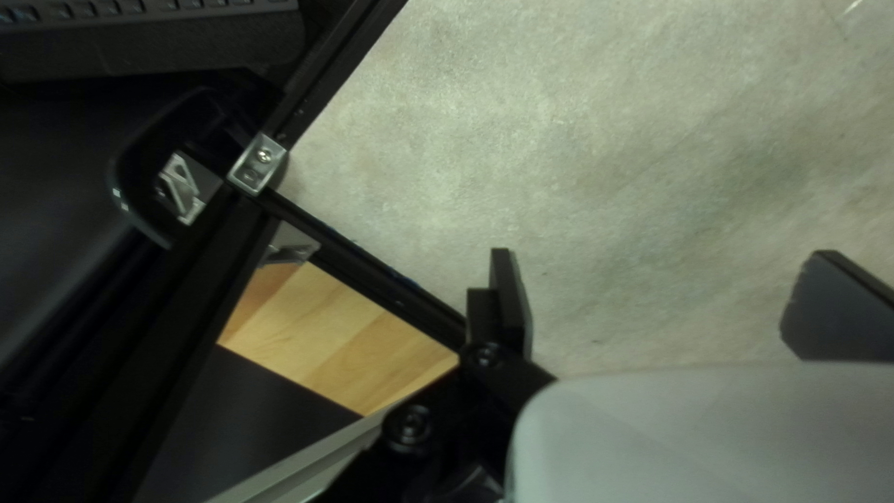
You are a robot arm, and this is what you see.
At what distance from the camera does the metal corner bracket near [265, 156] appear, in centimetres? I'd estimate 30.0 cm.
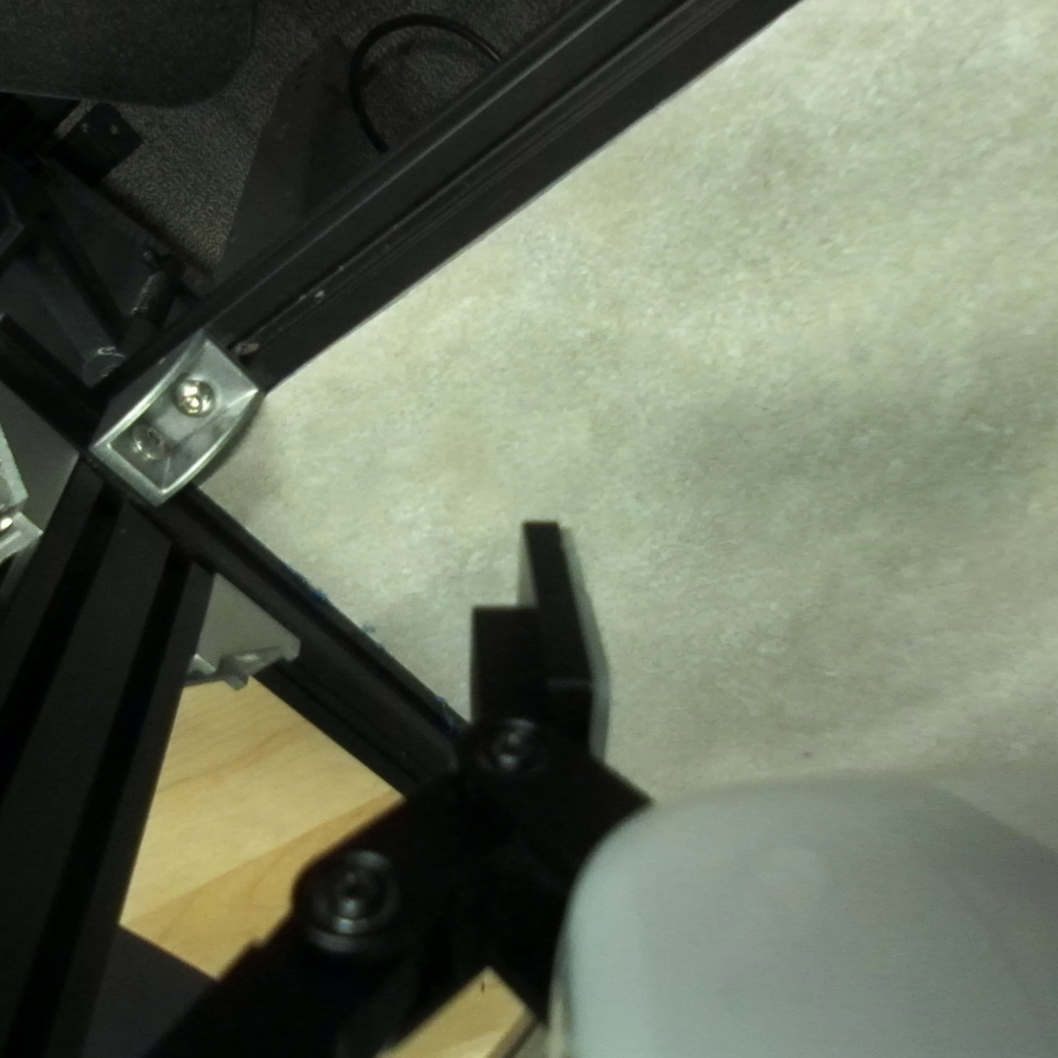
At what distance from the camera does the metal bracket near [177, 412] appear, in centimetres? I'd estimate 22.6 cm.
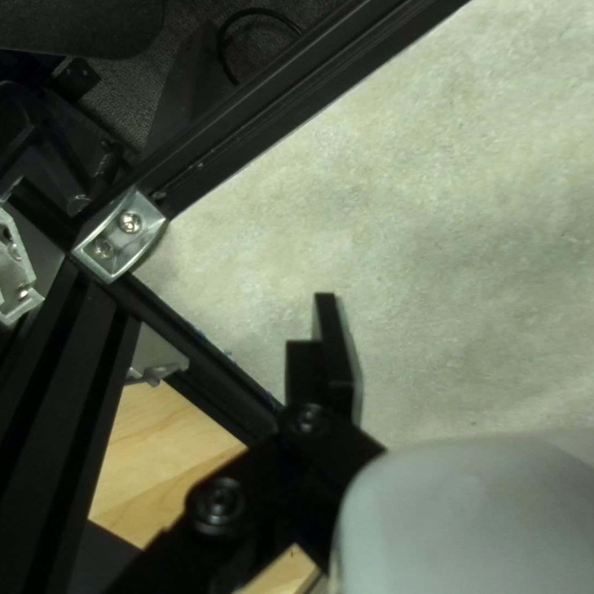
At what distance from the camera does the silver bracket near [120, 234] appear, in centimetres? I'd estimate 22.6 cm.
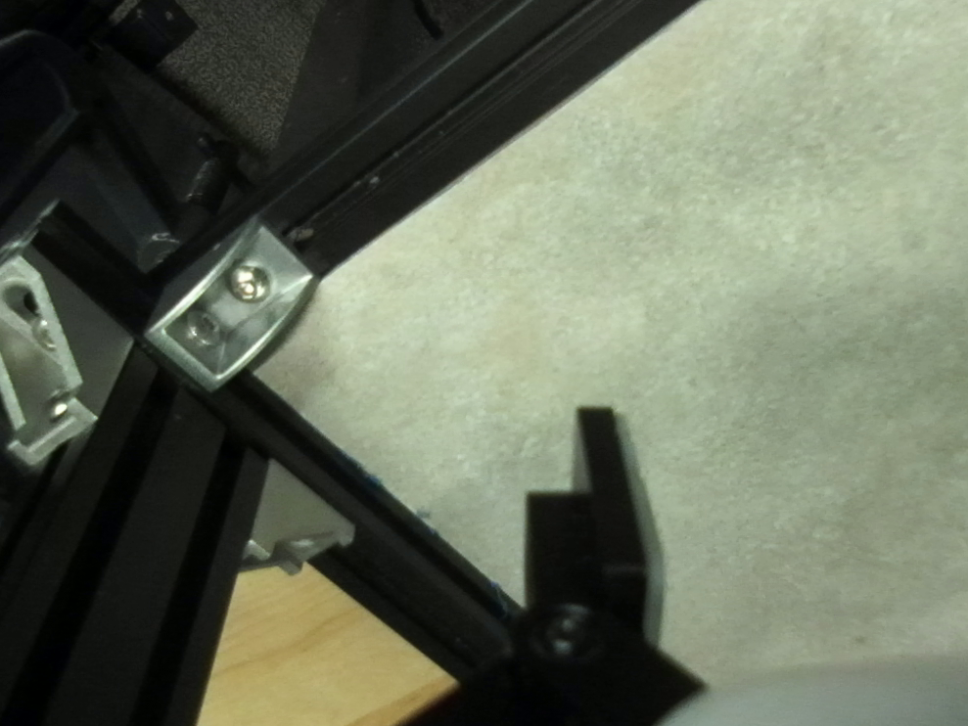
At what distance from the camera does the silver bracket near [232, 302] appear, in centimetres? I'd estimate 22.6 cm.
